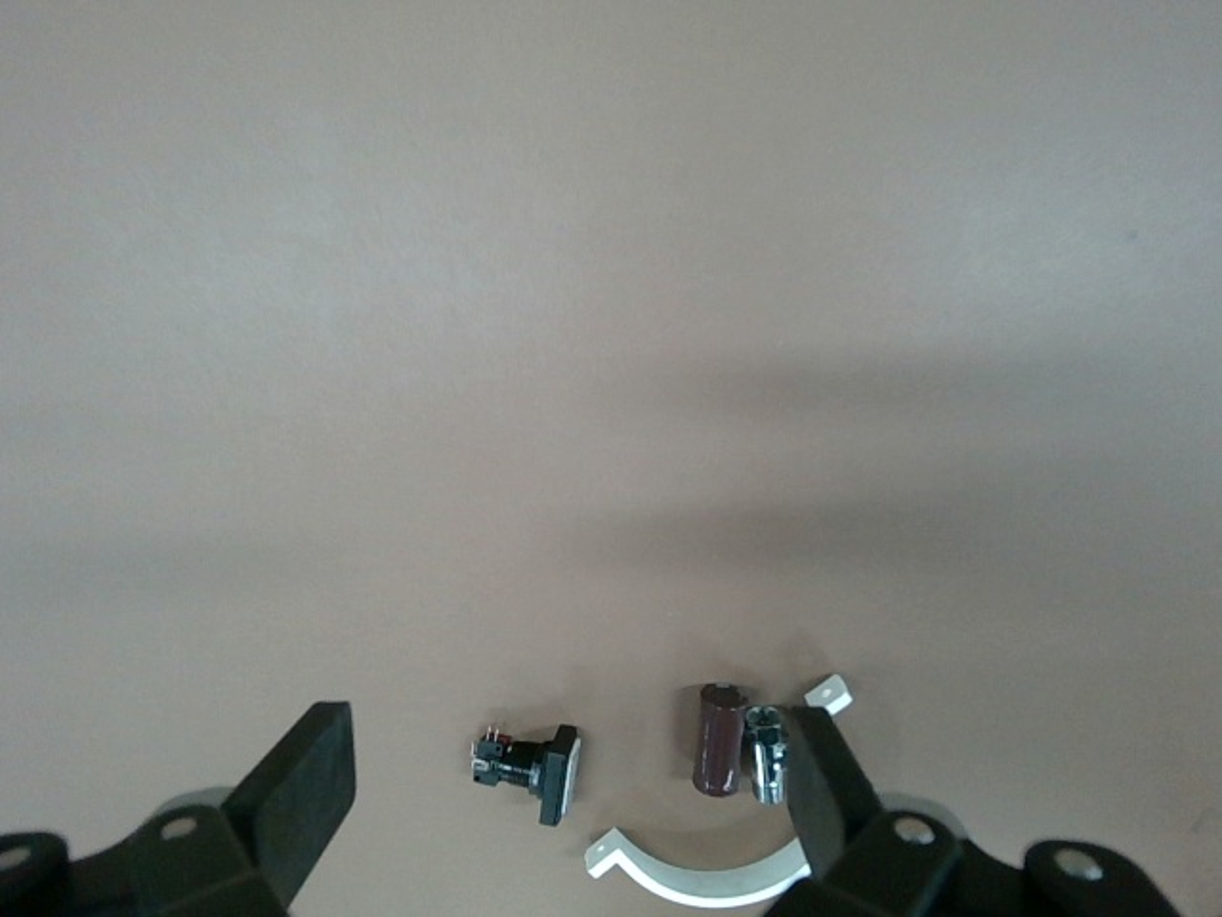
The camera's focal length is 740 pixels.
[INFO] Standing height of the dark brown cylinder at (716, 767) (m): 0.028
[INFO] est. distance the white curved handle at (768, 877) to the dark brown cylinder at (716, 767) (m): 0.095
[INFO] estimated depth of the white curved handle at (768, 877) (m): 0.471
